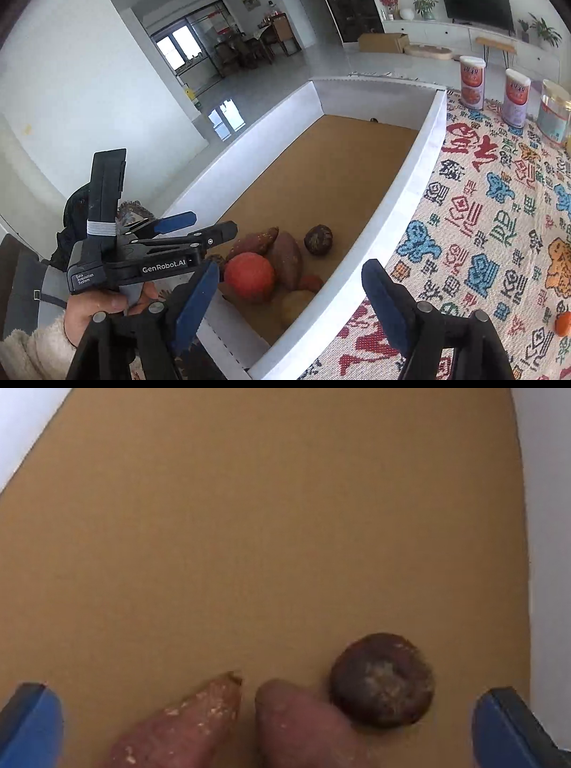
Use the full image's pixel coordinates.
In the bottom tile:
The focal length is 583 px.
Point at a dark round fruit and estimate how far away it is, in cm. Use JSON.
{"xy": [381, 679], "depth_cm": 22.9}
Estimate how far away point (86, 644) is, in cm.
24.7
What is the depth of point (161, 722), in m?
0.198
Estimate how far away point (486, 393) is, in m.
0.396
